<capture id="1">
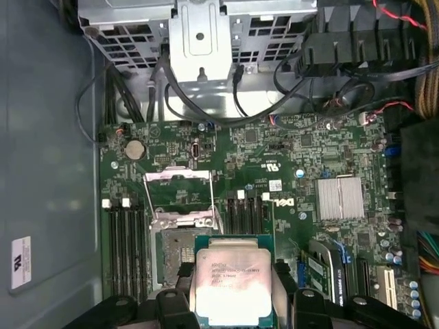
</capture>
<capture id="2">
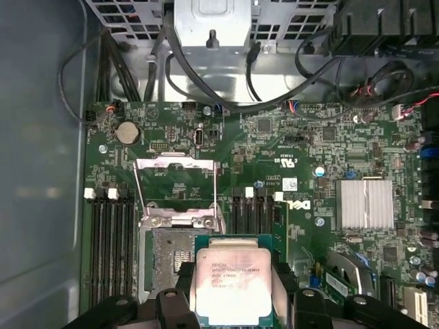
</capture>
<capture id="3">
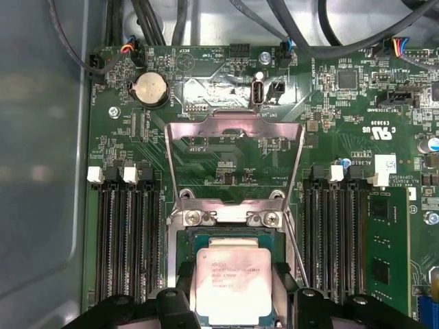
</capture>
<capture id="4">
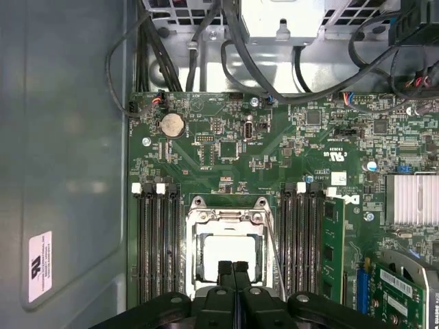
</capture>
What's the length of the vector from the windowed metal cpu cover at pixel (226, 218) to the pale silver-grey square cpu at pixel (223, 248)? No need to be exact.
25 mm
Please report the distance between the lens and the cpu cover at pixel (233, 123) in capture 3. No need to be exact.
169 mm
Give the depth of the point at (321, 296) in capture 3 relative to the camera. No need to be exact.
107 mm
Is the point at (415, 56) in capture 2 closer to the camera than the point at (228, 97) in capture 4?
yes
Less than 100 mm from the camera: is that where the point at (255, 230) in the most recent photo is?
no
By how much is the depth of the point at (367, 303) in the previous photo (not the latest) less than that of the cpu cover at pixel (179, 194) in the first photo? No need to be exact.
182 mm
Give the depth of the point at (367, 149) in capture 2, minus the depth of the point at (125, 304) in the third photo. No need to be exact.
141 mm
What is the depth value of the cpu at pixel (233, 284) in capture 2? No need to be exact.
153 mm
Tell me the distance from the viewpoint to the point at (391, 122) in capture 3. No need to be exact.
167 mm
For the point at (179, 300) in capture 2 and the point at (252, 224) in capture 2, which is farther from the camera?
the point at (252, 224) in capture 2
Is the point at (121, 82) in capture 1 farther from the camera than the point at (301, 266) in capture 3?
yes
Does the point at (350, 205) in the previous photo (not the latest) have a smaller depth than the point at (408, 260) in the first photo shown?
yes
